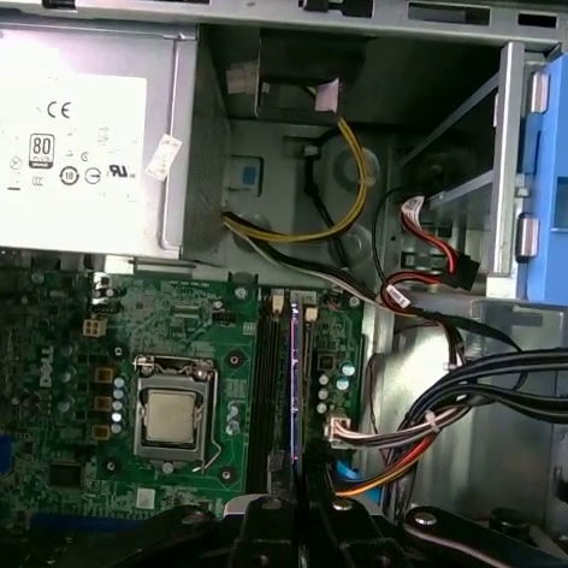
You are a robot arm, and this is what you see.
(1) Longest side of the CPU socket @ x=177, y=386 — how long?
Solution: 66 mm
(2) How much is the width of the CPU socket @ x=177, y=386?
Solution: 46 mm
